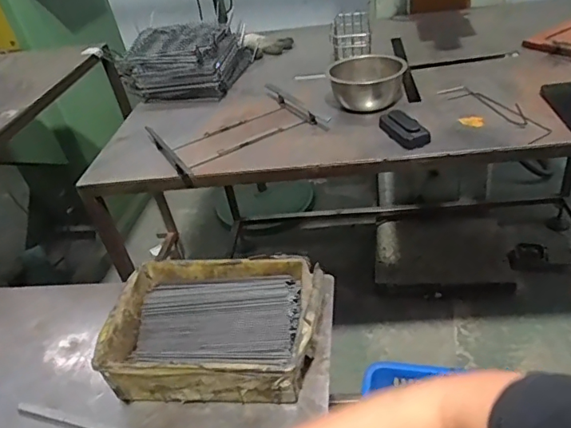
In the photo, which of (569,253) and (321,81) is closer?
(321,81)

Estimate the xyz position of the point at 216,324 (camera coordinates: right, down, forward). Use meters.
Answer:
(-0.087, 0.141, 0.632)

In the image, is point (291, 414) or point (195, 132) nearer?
point (291, 414)

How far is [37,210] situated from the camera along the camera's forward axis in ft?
6.862

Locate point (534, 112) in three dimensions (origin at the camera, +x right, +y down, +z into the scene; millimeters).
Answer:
(425, -174, 819)

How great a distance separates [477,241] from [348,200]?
54.8cm

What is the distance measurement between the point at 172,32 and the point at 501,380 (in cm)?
110.5

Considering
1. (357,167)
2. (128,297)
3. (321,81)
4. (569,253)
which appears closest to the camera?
(128,297)

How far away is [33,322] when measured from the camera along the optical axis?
746mm

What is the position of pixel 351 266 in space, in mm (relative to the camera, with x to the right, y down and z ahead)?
(236, 185, 1735)

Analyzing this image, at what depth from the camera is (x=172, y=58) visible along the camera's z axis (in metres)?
1.024

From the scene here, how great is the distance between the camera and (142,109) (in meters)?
1.090

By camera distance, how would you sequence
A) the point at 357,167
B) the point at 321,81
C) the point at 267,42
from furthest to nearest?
the point at 267,42, the point at 321,81, the point at 357,167

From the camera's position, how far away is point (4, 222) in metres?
2.600

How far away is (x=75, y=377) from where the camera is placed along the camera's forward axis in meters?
0.655

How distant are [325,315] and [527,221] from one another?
131.8 centimetres

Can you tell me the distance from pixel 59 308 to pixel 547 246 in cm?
145.8

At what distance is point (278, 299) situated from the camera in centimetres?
64.3

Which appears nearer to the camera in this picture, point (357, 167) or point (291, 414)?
point (291, 414)

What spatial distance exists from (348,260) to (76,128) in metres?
1.112

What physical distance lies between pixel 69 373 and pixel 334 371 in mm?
872

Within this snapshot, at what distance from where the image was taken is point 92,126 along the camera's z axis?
187.1 centimetres

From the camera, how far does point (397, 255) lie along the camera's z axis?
1.667 meters
